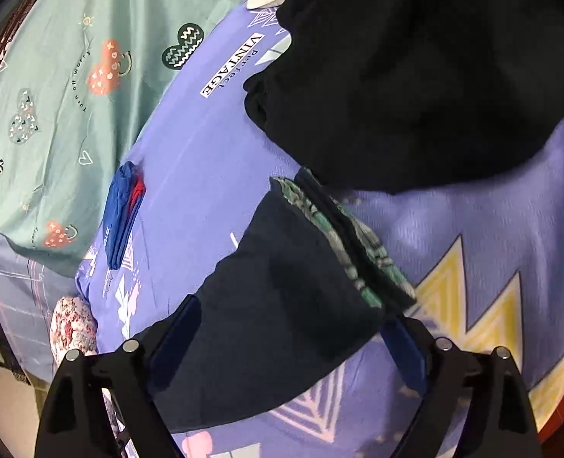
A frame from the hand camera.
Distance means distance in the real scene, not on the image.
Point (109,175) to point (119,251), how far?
282 mm
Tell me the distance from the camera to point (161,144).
434 mm
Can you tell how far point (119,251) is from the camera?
448 mm
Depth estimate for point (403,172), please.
118 mm
